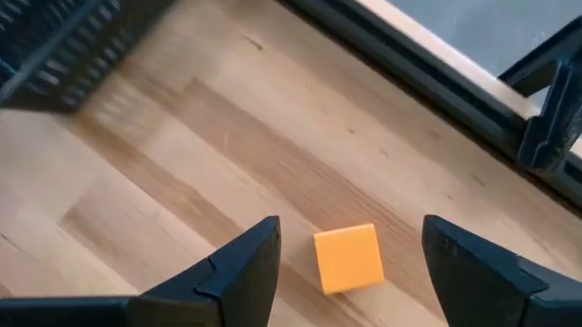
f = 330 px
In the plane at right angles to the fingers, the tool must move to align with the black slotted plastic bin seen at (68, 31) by 132 mm left and 65 mm up.
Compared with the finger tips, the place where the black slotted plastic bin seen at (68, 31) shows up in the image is higher.
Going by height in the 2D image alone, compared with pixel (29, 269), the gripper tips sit higher.
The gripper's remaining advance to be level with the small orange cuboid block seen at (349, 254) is 40 mm.
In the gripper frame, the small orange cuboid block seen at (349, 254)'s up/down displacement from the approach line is 37 mm down.
